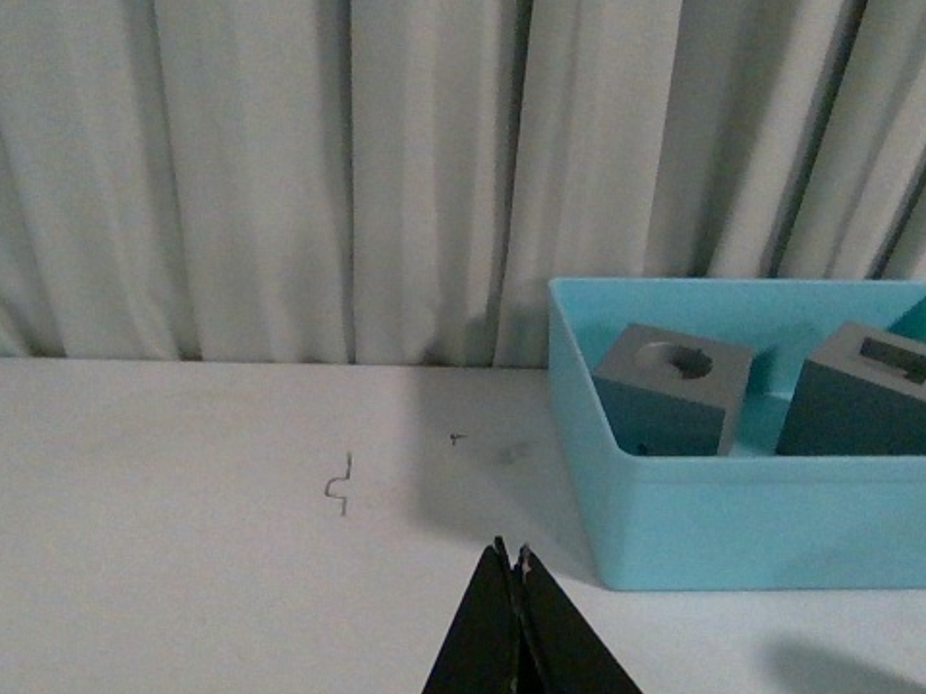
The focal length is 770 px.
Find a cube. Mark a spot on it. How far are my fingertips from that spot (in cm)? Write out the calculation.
Where the fingertips would meet: pixel (490, 552), depth: about 10.2 cm
Cube: pixel (669, 387), depth: about 48.6 cm
Forward = object depth - fingertip depth = 48.6 - 10.2 = 38.4 cm
Right of the fingertips: about 14.7 cm
Down from the fingertips: about -2.3 cm
Total distance = sqrt(forward^2 + right^2 + down^2) = sqrt(38.4^2 + 14.7^2 + (-2.3)^2) = 41.2 cm
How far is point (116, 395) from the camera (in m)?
0.622
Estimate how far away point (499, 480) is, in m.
0.541
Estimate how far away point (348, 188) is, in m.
0.579
